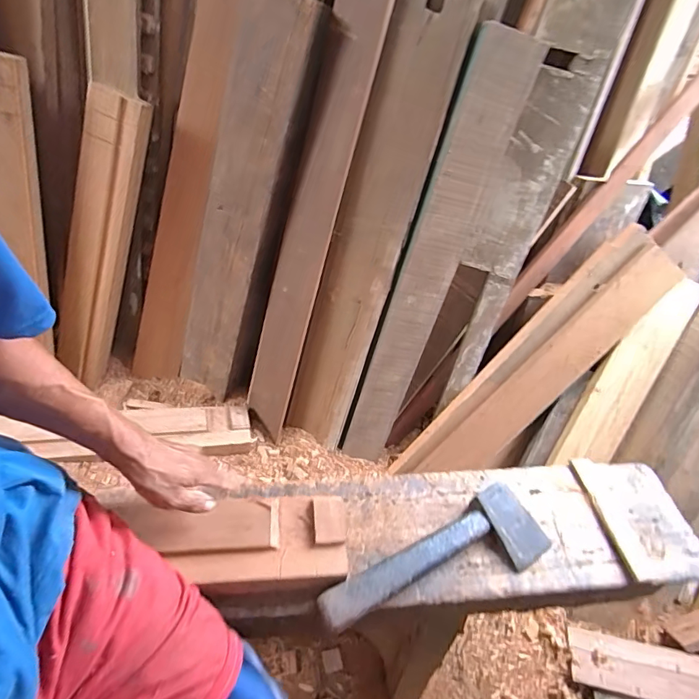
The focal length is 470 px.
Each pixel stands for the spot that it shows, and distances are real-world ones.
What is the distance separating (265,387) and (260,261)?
0.300m

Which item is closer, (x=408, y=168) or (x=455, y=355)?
(x=408, y=168)

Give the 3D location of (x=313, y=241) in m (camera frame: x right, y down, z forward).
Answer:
(-0.071, -0.212, 0.917)

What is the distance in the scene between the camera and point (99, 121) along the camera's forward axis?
2.712 feet

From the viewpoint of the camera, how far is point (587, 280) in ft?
3.428

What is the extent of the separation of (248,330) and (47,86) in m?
0.580

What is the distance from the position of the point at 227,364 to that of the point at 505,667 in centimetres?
90.0

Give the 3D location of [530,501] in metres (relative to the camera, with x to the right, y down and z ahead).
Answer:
(0.279, 0.234, 0.721)

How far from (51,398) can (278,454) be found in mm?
722

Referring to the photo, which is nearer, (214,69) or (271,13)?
(271,13)

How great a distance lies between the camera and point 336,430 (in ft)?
3.702

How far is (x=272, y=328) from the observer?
1.044m

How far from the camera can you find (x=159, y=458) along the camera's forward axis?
1.678 feet

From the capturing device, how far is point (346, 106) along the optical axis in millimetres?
813

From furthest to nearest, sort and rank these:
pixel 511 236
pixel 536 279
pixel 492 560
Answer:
pixel 536 279 → pixel 511 236 → pixel 492 560

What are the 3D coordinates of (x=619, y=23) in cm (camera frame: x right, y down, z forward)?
(43.9, -53.1, 76.0)

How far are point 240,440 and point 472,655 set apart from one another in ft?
2.257

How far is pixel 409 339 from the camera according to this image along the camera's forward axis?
40.39 inches

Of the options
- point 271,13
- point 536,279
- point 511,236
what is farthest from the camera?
point 536,279

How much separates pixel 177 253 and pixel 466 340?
2.200 ft

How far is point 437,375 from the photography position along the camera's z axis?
1161mm

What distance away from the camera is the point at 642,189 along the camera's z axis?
104.3 cm

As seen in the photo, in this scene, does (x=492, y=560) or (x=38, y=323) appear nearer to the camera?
(x=38, y=323)
